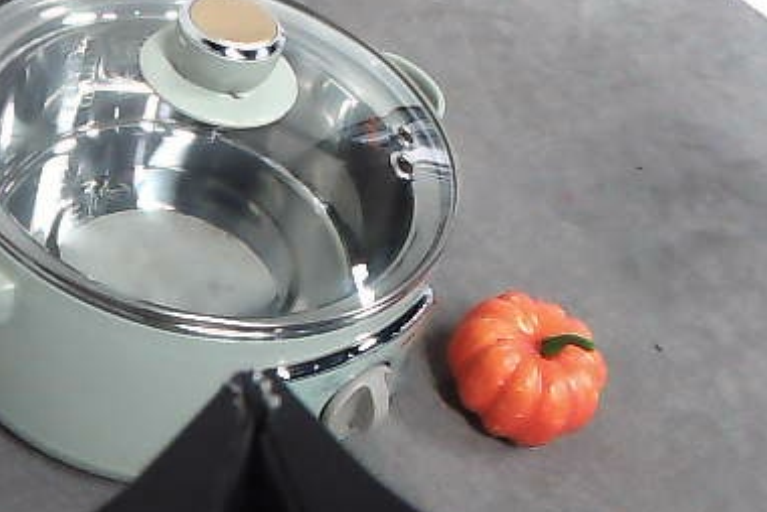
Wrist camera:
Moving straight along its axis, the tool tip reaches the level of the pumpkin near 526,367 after 12 inches.
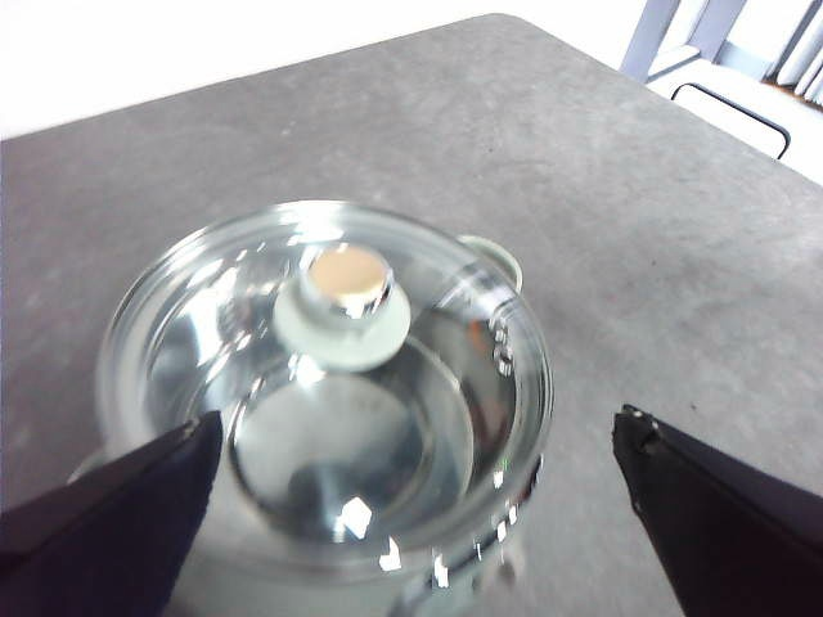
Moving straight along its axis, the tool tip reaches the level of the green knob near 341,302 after 6 inches.
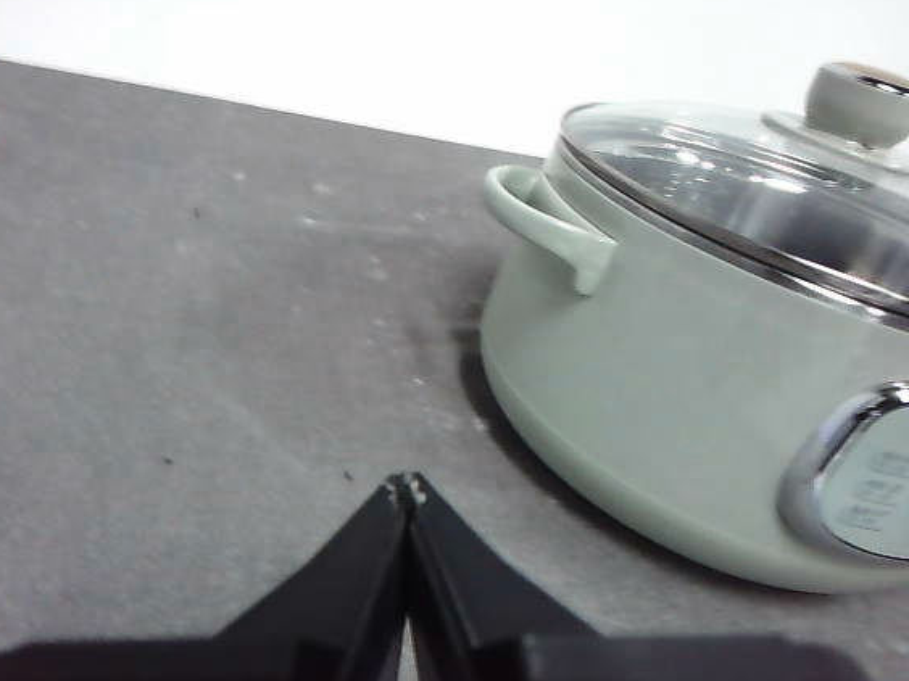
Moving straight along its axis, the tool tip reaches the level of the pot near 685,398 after 5 inches.
